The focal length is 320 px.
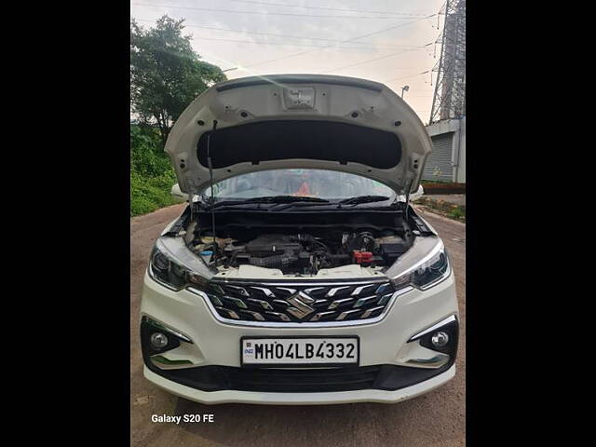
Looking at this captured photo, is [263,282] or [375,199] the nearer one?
[263,282]

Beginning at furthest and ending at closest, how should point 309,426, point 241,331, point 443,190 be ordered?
point 443,190
point 309,426
point 241,331

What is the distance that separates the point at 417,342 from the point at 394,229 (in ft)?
2.69

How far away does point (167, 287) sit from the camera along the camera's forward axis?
1.41 metres

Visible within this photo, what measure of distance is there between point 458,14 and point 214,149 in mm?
2250

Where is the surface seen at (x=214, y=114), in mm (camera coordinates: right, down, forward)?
(-465, -610, 1758)

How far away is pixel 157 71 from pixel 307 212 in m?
2.82

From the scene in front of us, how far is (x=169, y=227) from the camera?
1.82 meters

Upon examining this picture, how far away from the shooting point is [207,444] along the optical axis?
1.46m

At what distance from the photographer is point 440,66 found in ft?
14.6

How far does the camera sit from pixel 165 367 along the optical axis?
4.55ft

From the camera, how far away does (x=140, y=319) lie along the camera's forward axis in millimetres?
1456

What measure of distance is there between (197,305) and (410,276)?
93 centimetres

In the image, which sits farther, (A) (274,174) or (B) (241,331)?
(A) (274,174)

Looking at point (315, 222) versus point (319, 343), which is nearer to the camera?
point (319, 343)

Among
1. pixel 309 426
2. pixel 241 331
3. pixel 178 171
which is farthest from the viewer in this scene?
pixel 178 171

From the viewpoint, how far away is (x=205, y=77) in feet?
10.3

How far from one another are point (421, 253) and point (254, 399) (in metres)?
0.99

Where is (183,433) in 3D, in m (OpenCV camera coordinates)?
(-0.55, 1.02, 1.53)

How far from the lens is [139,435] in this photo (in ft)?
5.13

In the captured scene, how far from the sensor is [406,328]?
133 cm

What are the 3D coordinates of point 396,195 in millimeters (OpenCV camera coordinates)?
(688, -199, 2207)

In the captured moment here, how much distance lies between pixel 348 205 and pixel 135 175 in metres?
2.76
